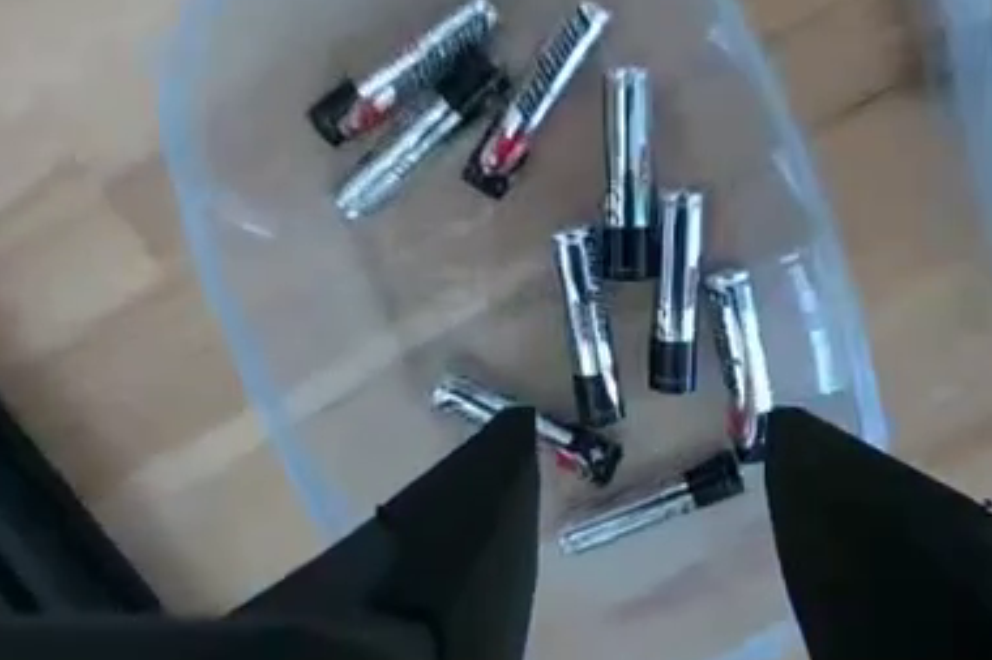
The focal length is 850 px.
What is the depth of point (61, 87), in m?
0.177
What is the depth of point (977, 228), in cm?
17.7
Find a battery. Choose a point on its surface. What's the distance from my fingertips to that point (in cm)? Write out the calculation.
Where the fingertips would meet: pixel (662, 451), depth ≈ 11.0 cm
Battery: pixel (358, 103), depth ≈ 17.4 cm
Forward = object depth − fingertip depth = 17.4 − 11.0 = 6.4 cm
Right of the fingertips ≈ -5.7 cm
Down from the fingertips ≈ -6.1 cm
Straight-line distance = √(forward² + right² + down²) = √(6.4² + (-5.7)² + (-6.1)²) = 10.5 cm
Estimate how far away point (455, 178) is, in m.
0.179
